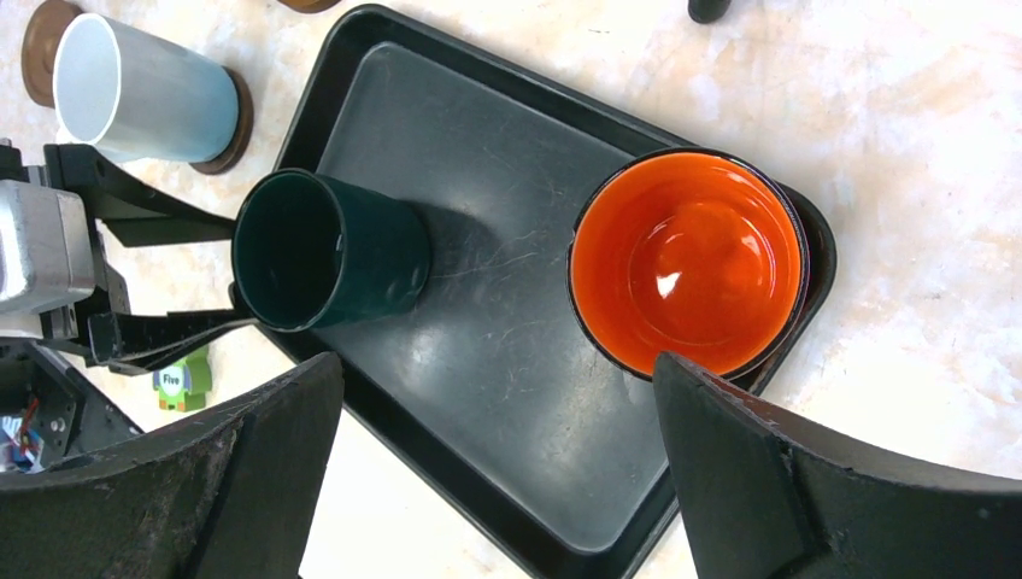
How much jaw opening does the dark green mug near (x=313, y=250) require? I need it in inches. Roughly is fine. Roughly 3 in
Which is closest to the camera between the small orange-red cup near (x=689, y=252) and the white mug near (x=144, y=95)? The small orange-red cup
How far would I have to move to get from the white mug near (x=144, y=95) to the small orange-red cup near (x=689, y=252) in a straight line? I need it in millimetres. Roughly 367 mm
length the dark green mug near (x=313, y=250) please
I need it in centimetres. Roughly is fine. Roughly 11 cm
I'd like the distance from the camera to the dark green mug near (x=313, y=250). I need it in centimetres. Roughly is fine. Roughly 34 cm
